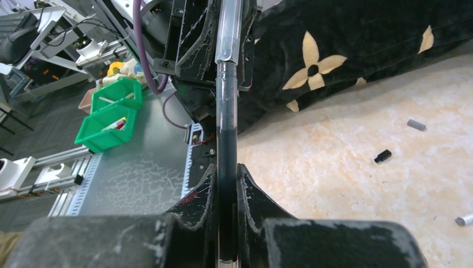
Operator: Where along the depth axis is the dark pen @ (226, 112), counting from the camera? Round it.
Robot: 11 centimeters.
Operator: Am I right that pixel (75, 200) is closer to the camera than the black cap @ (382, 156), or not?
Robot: No.
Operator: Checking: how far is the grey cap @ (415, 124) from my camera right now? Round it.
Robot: 50 centimeters.
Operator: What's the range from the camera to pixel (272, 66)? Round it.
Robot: 55 centimeters.
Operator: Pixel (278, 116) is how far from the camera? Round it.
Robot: 65 centimeters.
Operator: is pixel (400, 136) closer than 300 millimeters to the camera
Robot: No.
